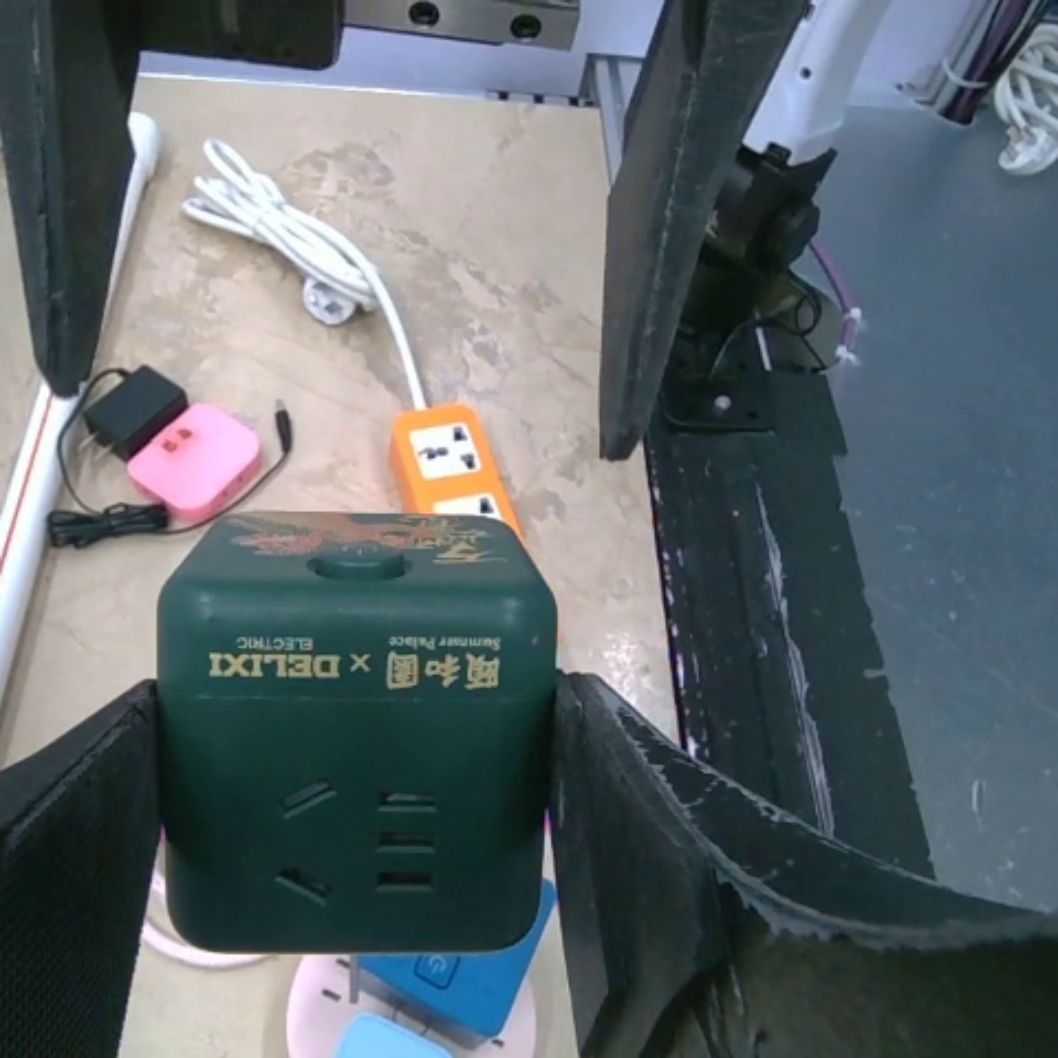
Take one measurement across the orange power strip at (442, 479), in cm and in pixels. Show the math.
True size ≈ 5.5 cm
Edges: (402, 495), (493, 460)
Size in pixels = √((493 − 402)² + (495 − 460)²) = 97 px
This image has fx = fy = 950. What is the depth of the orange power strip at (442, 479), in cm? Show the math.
Distance from the camera = focal length × true size ÷ size in pixels = 950 × 5.5 ÷ 97 = 53.9 cm
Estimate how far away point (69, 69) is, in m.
0.141
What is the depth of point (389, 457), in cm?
56.2
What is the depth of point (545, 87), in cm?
80.4
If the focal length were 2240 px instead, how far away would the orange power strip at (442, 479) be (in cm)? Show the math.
Distance from the camera = focal length × true size ÷ size in pixels = 2240 × 5.5 ÷ 97 = 127.0 cm
